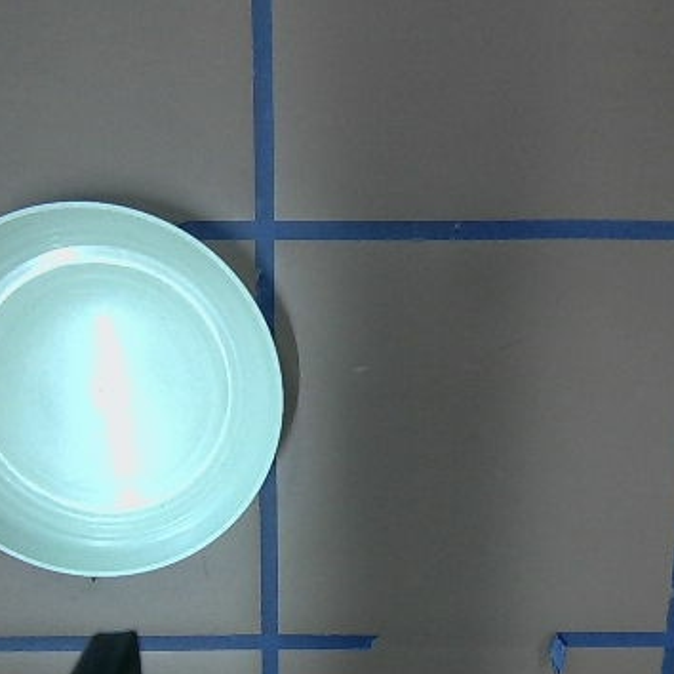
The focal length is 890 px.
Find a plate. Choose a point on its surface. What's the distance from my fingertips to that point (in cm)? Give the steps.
Where the fingertips would meet: pixel (407, 650), depth: about 15.9 cm
Plate: pixel (88, 376), depth: about 47.6 cm
Ahead = object depth - fingertip depth = 47.6 - 15.9 = 31.7 cm
Right of the fingertips: about -14.8 cm
Down from the fingertips: about -7.0 cm
Straight-line distance = sqrt(ahead^2 + right^2 + down^2) = sqrt(31.7^2 + (-14.8)^2 + (-7.0)^2) = 35.7 cm
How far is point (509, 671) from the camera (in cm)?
53.1
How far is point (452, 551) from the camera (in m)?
0.511
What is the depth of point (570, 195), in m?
0.461
